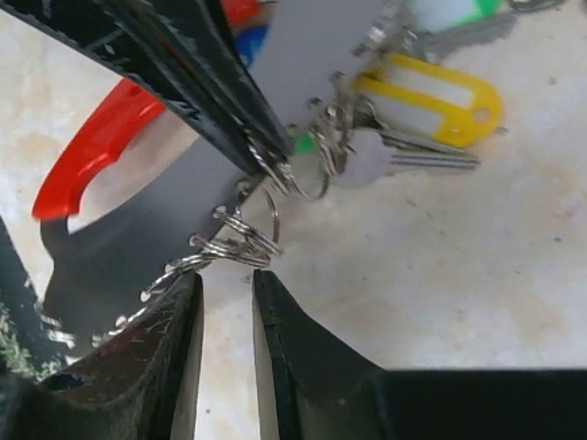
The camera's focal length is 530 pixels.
Please tell me the depth of the spot at pixel (356, 160) as seen from the camera. Report lengths in cm. Answer: 17.3 centimeters
Using depth, how far is the spot at pixel (323, 232) from the spot at pixel (342, 241)? Report lengths in cm. Answer: 0.8 centimeters
What's the camera depth reading for the spot at pixel (323, 232)? Report lengths in cm. Answer: 19.4 centimeters
Estimate the true distance between the spot at pixel (181, 224) and the spot at pixel (325, 4). Report lengths in cm. Answer: 7.8 centimeters
Roughly how far is the spot at pixel (66, 120) from the spot at pixel (28, 158) in the actual scene? Report lengths in cm. Answer: 2.3 centimeters
The spot at pixel (342, 241) is how far from the camera? Report lengths in cm. Answer: 19.3 centimeters
Where along the depth axis is the spot at pixel (181, 224), counting from the camera? Report lengths in cm. Answer: 14.6 centimeters
From this vantage point, how far off is the spot at pixel (28, 158)? Report lengths in cm. Answer: 21.1 centimeters
